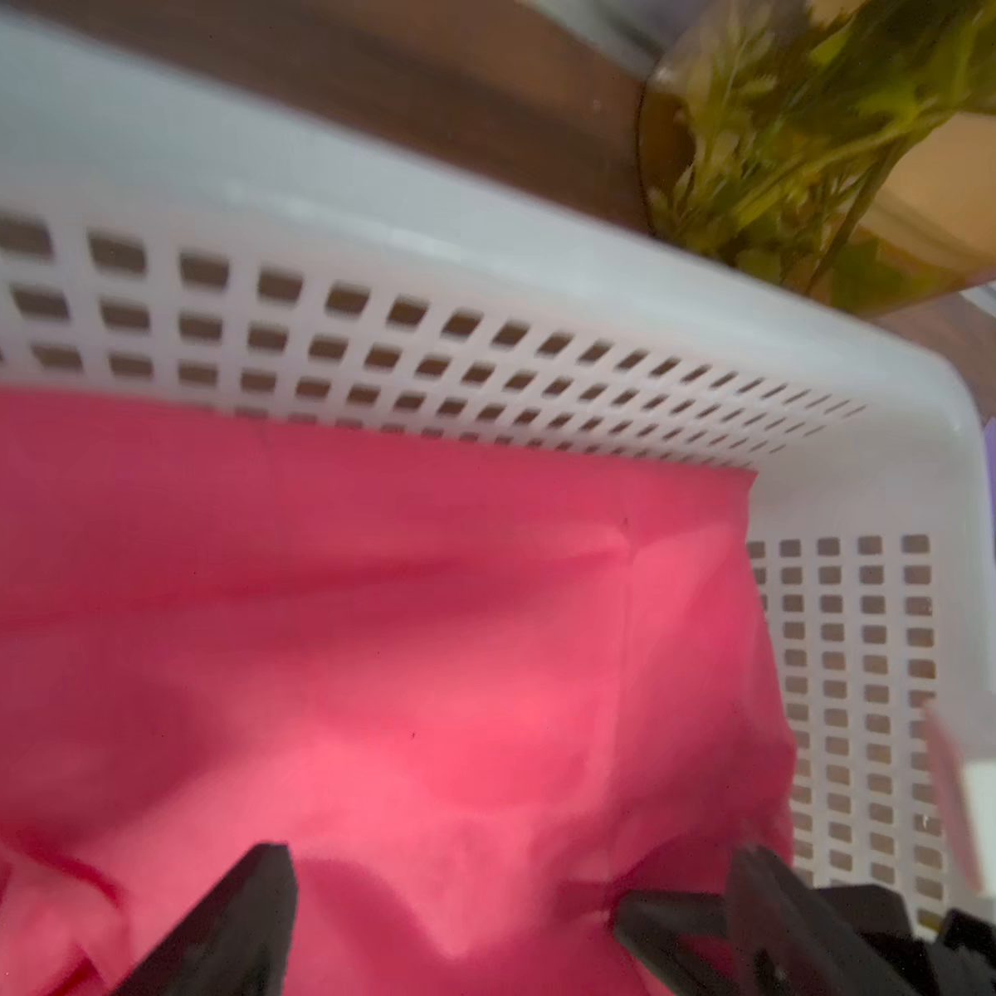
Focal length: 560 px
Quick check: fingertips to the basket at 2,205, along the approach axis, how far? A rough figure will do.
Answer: Around 2cm
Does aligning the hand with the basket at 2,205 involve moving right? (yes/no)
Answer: No
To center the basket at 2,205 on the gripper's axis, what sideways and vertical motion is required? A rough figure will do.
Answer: 7cm left / 9cm up
